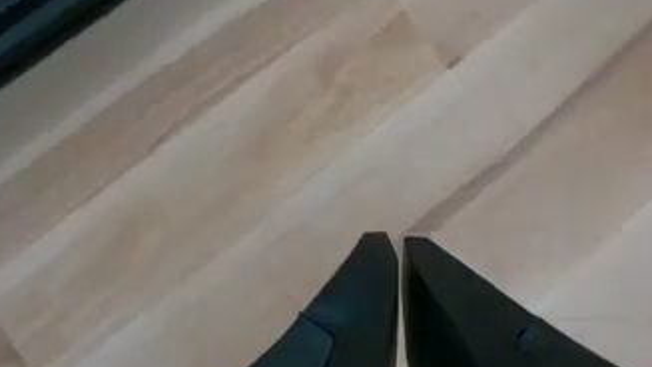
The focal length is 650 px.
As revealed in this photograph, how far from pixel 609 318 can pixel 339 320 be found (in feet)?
0.661

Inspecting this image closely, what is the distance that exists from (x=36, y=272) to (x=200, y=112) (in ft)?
0.265

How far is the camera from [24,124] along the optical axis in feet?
0.778

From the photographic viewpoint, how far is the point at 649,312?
244 millimetres

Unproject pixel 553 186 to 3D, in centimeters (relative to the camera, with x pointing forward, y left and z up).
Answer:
(24.7, -8.7, -0.1)

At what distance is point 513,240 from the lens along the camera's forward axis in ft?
0.799

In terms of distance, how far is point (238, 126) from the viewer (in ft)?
0.793

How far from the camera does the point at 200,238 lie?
23.7 cm

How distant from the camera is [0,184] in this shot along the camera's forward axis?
23.5 centimetres

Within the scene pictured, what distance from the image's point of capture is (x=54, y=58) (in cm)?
24.1

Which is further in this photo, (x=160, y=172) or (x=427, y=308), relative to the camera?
(x=160, y=172)

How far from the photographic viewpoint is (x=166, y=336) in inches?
9.18

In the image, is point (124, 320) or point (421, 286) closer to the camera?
point (421, 286)

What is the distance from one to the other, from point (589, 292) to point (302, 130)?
0.407 ft

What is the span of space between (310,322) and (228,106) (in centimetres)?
17.7

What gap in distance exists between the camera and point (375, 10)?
249mm

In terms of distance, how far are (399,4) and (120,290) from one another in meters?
0.149

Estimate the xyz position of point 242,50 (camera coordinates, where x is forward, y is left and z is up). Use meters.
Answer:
(0.245, 0.032, 0.051)

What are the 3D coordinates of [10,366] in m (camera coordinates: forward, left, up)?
(0.229, 0.110, -0.063)

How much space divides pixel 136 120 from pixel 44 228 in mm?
50
